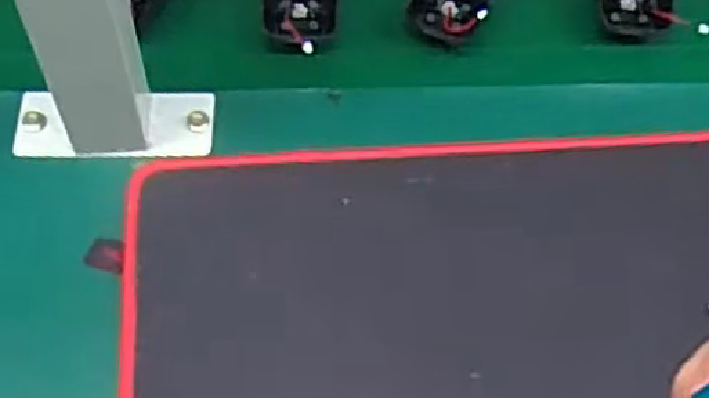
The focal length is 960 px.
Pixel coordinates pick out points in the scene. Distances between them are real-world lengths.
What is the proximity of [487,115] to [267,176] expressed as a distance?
0.405ft

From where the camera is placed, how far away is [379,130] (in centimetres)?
50.3

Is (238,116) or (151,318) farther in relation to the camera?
(238,116)

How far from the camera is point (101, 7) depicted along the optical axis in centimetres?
39.0

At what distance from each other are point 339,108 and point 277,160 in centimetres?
5.5

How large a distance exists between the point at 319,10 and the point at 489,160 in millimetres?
130

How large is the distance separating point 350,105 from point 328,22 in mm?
50

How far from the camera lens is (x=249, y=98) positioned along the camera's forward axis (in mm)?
508

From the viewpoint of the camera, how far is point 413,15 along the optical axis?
1.750 feet

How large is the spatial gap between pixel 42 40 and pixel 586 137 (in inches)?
10.43

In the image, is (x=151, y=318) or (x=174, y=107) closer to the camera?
(x=151, y=318)

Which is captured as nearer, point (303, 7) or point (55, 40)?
point (55, 40)

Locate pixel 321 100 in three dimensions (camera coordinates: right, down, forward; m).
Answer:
(-0.018, -0.053, 0.513)

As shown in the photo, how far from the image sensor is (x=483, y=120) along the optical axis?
504 millimetres

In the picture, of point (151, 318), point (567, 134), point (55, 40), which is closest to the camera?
point (55, 40)

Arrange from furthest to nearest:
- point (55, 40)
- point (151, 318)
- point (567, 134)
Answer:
point (567, 134)
point (151, 318)
point (55, 40)

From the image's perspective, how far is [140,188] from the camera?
18.70 inches

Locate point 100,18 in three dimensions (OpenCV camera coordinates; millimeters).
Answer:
(-105, -74, 394)

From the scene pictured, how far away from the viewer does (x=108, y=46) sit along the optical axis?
1.342ft

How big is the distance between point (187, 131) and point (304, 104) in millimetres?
64

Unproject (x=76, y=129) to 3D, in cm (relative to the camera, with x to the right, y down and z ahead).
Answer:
(-13.2, -3.3, 45.8)

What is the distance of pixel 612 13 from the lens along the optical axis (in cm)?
54.5

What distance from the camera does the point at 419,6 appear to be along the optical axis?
0.53 metres
